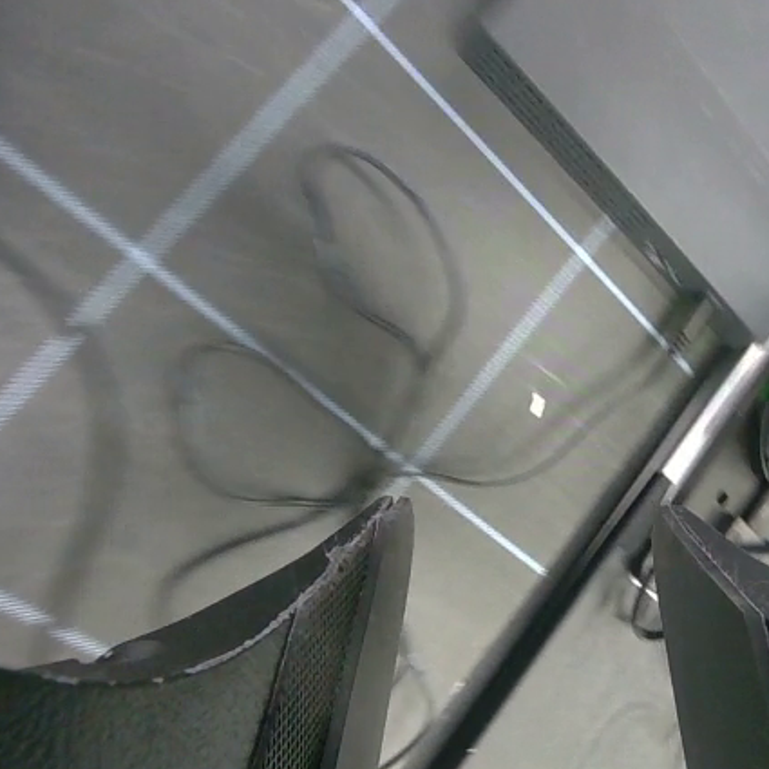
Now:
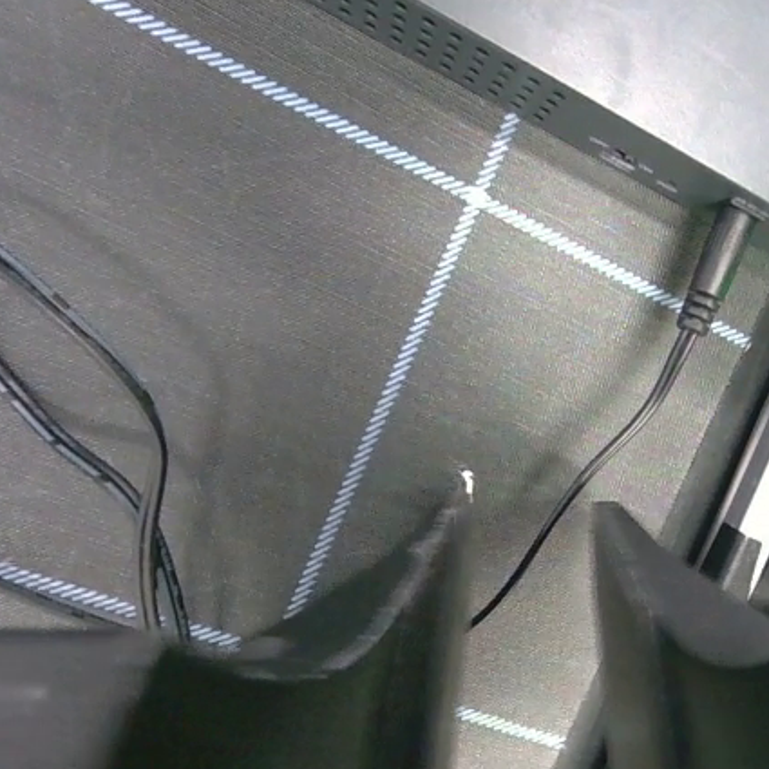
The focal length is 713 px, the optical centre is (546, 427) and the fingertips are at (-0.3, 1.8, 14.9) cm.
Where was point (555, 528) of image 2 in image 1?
[572, 441]
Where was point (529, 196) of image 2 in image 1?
[604, 261]
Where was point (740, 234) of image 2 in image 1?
[707, 312]
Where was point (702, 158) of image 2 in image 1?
[700, 269]
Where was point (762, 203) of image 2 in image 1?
[721, 300]
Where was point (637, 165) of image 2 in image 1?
[665, 263]
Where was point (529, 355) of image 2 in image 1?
[584, 342]
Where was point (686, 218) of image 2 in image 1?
[676, 297]
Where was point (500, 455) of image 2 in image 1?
[556, 391]
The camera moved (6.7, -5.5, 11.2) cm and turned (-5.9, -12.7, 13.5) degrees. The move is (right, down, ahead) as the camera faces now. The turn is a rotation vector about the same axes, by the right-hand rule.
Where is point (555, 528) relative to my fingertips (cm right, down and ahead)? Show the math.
Same point in image 1: (572, 441)
Lens distortion: small
Corrected for the turn = (572, 441) rotated by (5.9, 12.7, -13.5) degrees = (727, 341)
Shift in y = 341 − 528 = -187 px
Pixels from centre = 341 − 427 = -86 px
Depth = (focal length × move down − pixels from centre × move ahead) / shift = (713 × (-5.5) − (-86) × 11.2) / (-187) = (-3921.5 − (-963.2)) / (-187) = -2958.3 / (-187) = 15.8 cm
Right of the camera = (x − centre x) × depth / focal length = (555 − 546) × 15.8 / 713 = 0.2 cm
Down from the camera = (y − centre y) × depth / focal length = (528 − 427) × 15.8 / 713 = 2.2 cm
Offset = (right, down, depth) − fingertips = (0.2, 2.2, 15.8) − (-0.3, 1.8, 14.9) = (0.5, 0.4, 0.9) cm
Between the fingers? yes
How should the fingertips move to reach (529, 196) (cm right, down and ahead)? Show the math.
Same point in image 1: (604, 261)
Lens distortion: small
Corrected for the turn = (604, 261) rotated by (5.9, 12.7, -13.5) degrees = (719, 145)
Shift in x = 719 − 529 = 190 px
Pixels from centre = 719 − 546 = 173 px
Depth = (focal length × move right − pixels from centre × move ahead) / shift = (713 × 6.7 − 173 × 11.2) / 190 = (4777.1 − 1937.6) / 190 = 2839.5 / 190 = 14.9 cm
Right of the camera = (x − centre x) × depth / focal length = (529 − 546) × 14.9 / 713 = -0.4 cm
Down from the camera = (y − centre y) × depth / focal length = (196 − 427) × 14.9 / 713 = -4.8 cm
Offset = (right, down, depth) − fingertips = (-0.4, -4.8, 14.9) − (-0.3, 1.8, 14.9) = (-0.1, -6.6, 0.0) cm
Between the fingers? no
